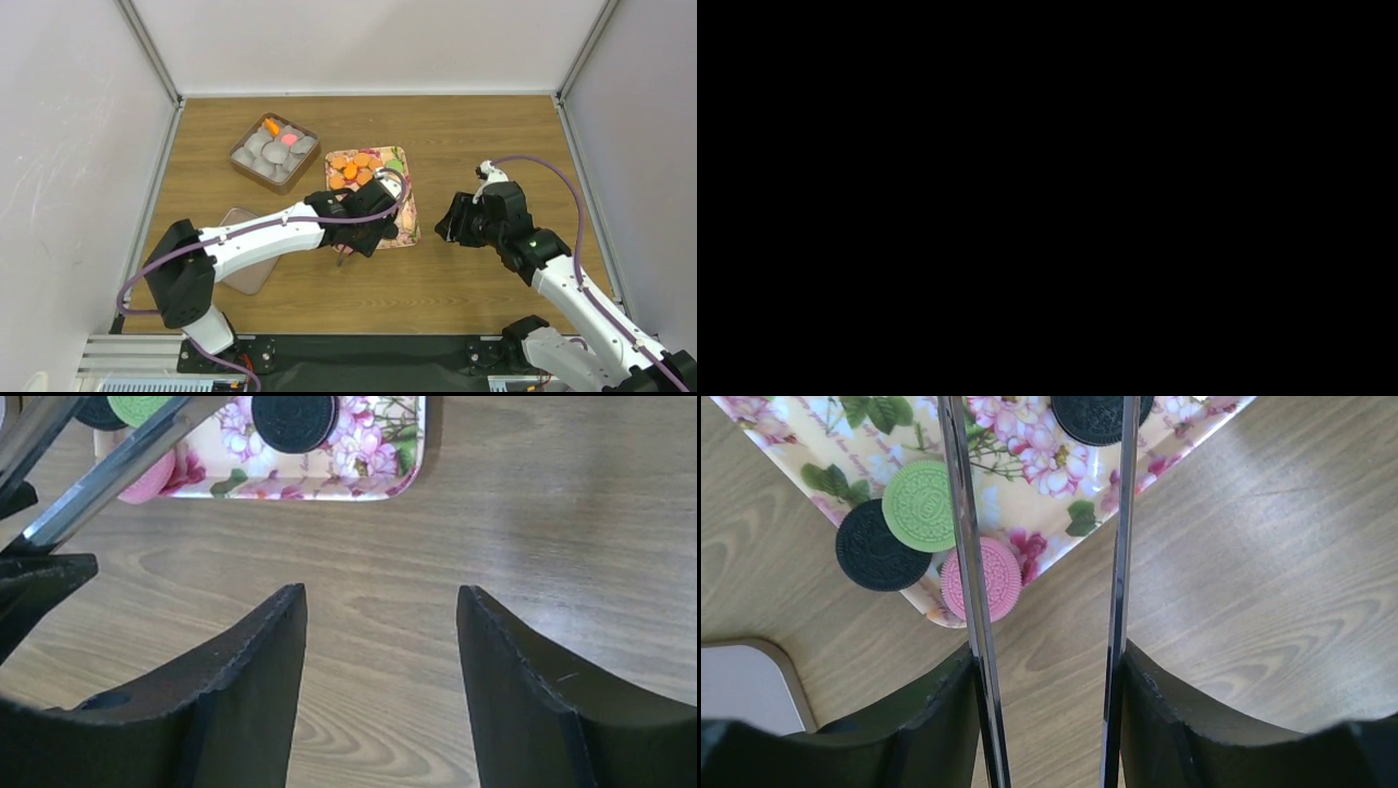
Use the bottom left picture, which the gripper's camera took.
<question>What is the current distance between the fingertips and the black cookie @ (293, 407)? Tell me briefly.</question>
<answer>0.161 m in a straight line.</answer>
